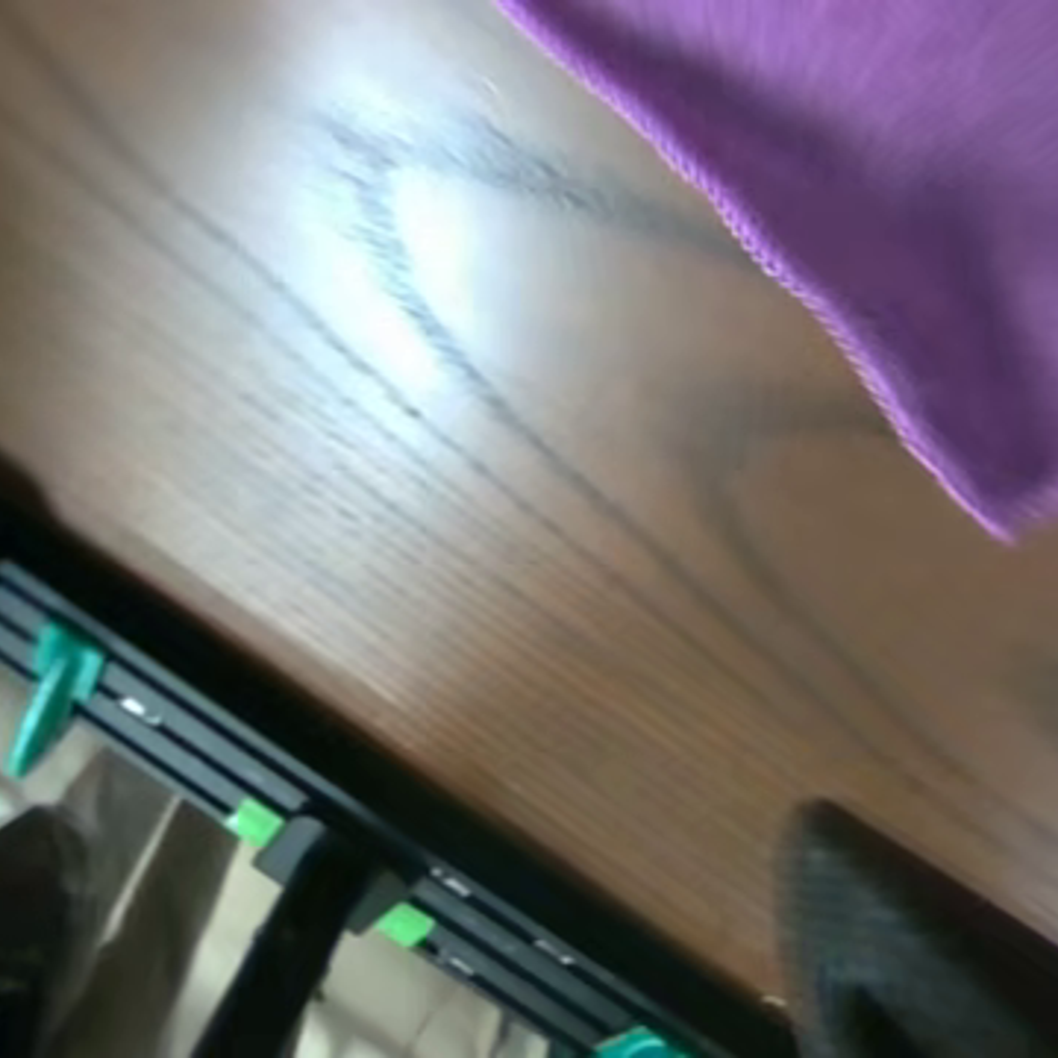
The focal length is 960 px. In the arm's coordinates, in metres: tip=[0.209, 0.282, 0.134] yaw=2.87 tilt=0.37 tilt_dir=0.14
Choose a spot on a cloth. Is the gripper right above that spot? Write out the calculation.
Cloth: at (1044, 180)
Going straight down, the gripper lands at: (647, 341)
Offset right in the picture: about 0.066 m
Offset up in the picture: about 0.041 m
Picture right, in the arm's axes = (cos(yaw), sin(yaw)) = (cos(2.87), sin(2.87)) = (-0.963, 0.268)
Picture up, in the arm's axes = (-sin(yaw), cos(yaw)) = (-0.268, -0.963)
Move = offset right * picture right + offset up * picture up = 0.066 * (-0.963, 0.268) + 0.041 * (-0.268, -0.963) = (-0.075, -0.022) m
Goal = tip + move = (0.209, 0.282) + (-0.075, -0.022) = (0.134, 0.260) m
Distance to move = sqrt((-0.075)^2 + (-0.022)^2) = 0.078 m
Lined up (within 0.02 m)? 0.078 >= 0.02, so no
